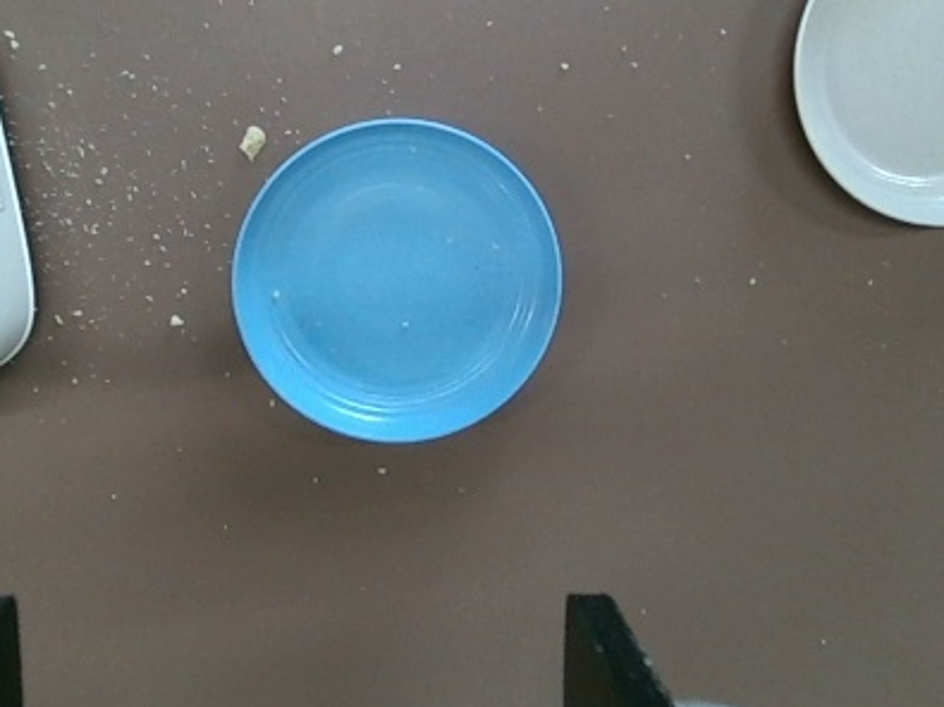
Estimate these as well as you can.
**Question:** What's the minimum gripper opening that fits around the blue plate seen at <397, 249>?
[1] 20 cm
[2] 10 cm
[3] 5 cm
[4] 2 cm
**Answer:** 1

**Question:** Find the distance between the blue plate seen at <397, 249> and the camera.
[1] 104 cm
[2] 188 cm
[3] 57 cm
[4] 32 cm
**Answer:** 3

